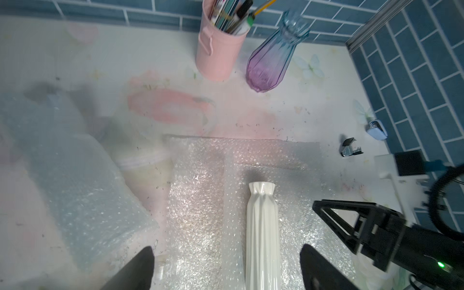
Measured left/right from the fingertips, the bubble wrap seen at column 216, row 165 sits one inch to the left.
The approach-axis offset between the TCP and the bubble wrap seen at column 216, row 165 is nine inches.
